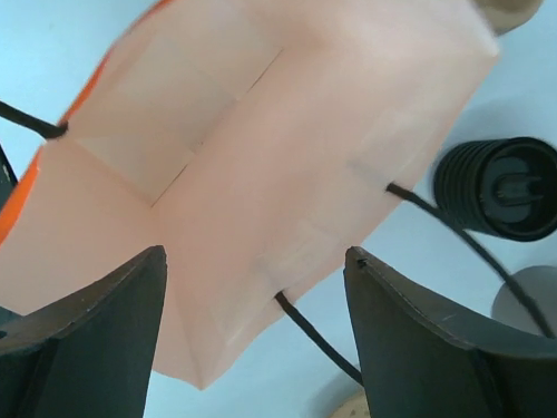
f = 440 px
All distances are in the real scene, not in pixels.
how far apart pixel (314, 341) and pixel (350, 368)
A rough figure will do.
52 millimeters
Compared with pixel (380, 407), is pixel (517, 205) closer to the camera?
No
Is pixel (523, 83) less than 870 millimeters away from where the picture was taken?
Yes
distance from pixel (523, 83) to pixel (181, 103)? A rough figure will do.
354 millimeters
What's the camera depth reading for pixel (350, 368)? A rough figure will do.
472 millimeters
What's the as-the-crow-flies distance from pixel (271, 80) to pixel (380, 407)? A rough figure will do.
341 millimeters
